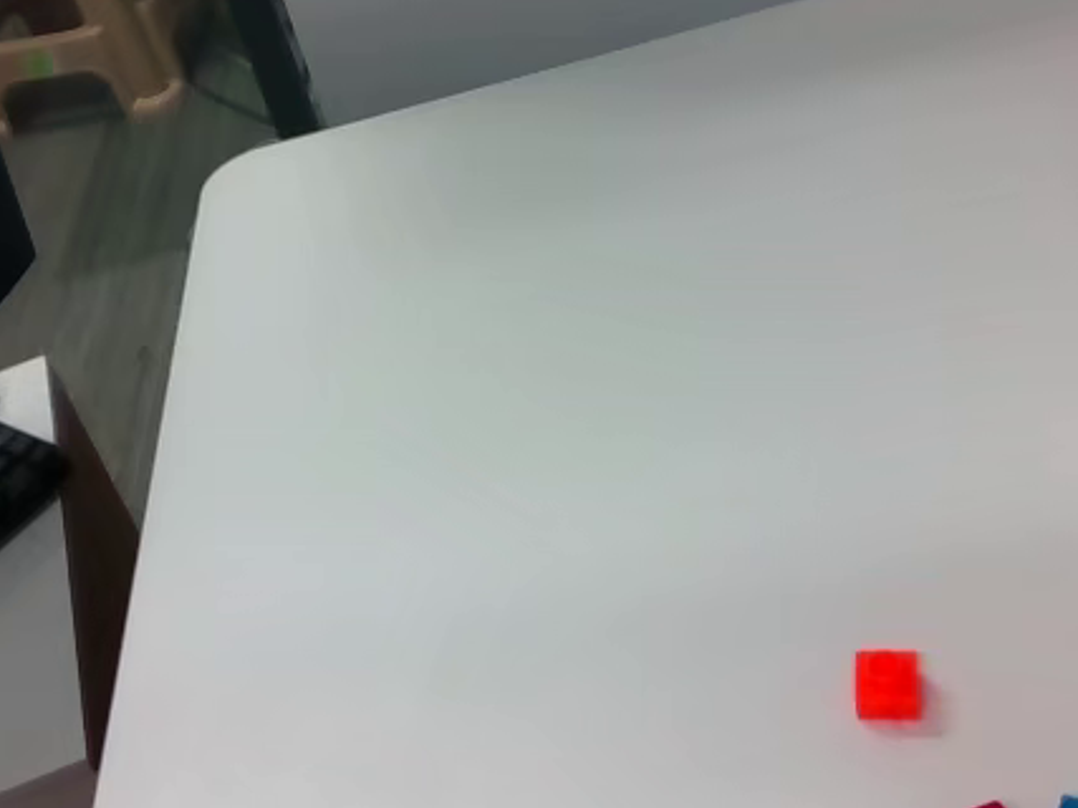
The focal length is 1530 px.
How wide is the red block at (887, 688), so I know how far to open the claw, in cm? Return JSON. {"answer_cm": 1.6}
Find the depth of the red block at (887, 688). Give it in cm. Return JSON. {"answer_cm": 39.2}
